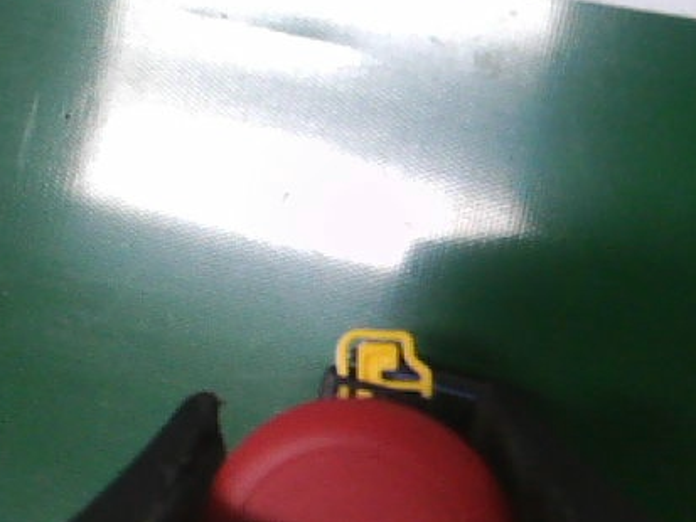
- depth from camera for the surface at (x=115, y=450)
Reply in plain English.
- The surface at (x=115, y=450) appears at a camera distance of 7.0 in.
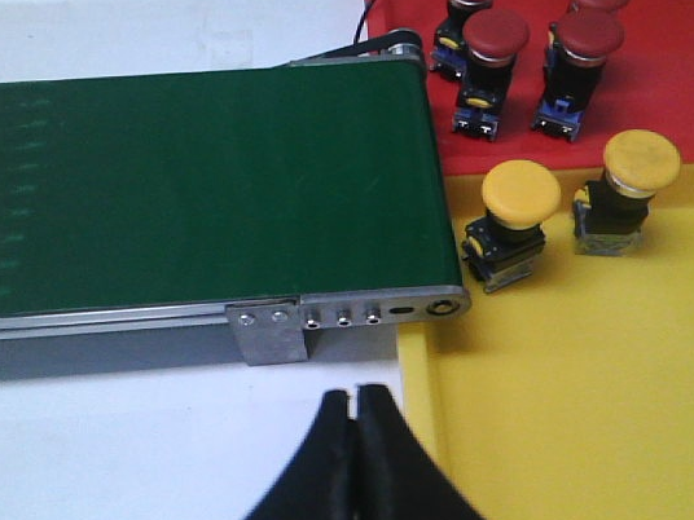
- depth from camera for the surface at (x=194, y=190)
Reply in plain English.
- The surface at (x=194, y=190) appears at a camera distance of 12.7 in.
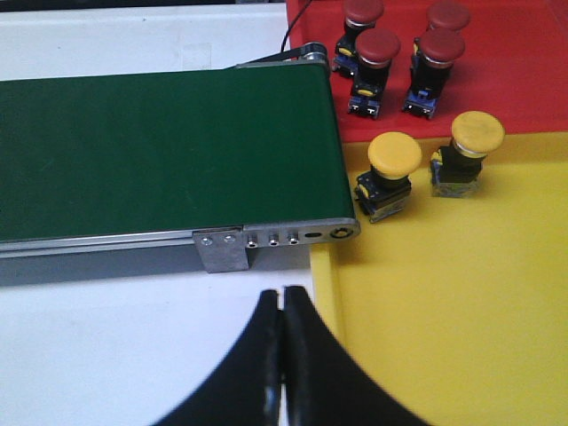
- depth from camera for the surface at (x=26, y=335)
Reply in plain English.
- The surface at (x=26, y=335) appears at a camera distance of 12.8 in.
